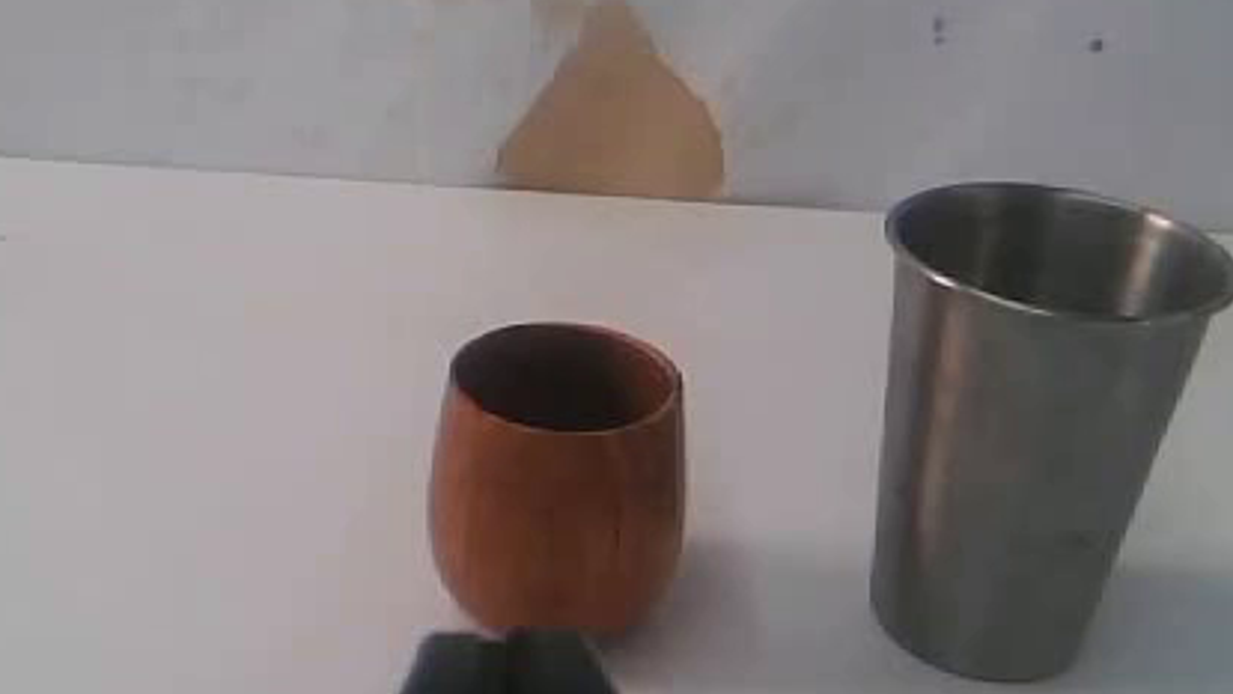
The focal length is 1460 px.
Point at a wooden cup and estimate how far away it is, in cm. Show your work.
Location: (558, 486)
Opposite edges: (434, 469), (683, 488)
Apparent size = √((683 - 434)² + (488 - 469)²) = 250 px
Real size ≈ 6.8 cm
Depth = focal length × real size / apparent size = 1460 × 6.8 / 250 = 39.7 cm
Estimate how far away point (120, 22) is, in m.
0.695
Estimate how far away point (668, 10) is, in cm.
67.3
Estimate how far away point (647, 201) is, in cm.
72.2
